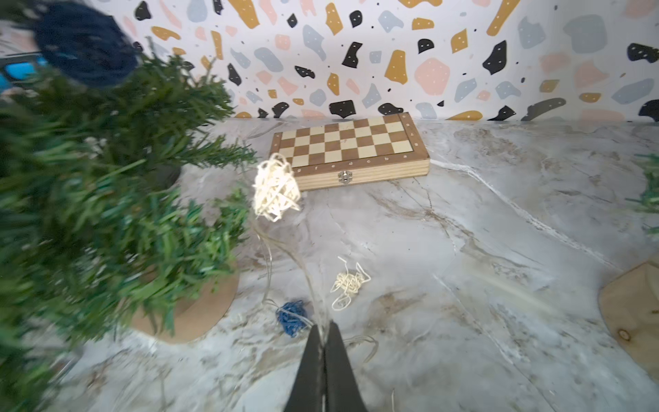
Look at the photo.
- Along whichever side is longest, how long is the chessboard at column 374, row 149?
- about 203 millimeters
